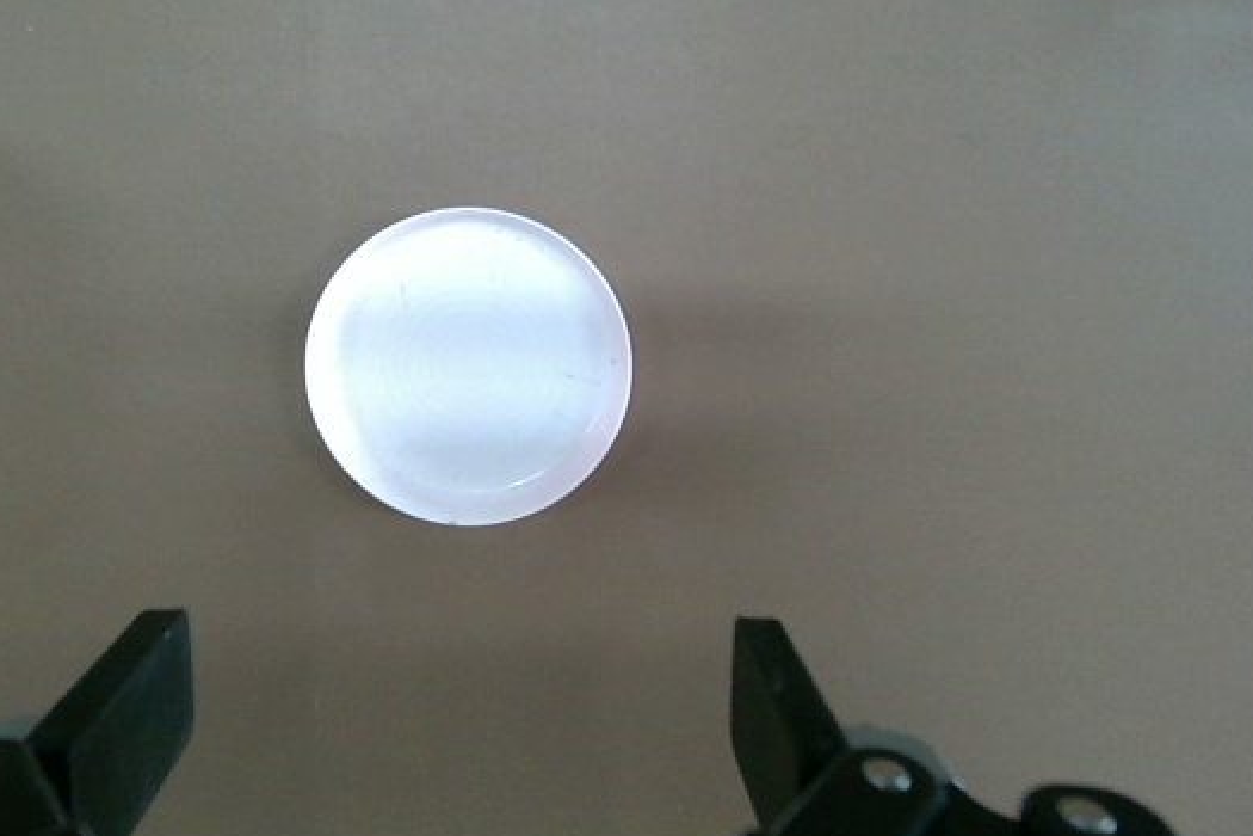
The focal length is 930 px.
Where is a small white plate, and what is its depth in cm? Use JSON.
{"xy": [468, 345], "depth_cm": 53.9}
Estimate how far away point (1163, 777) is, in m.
0.594
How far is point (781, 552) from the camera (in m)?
0.565
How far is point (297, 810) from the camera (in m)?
0.586
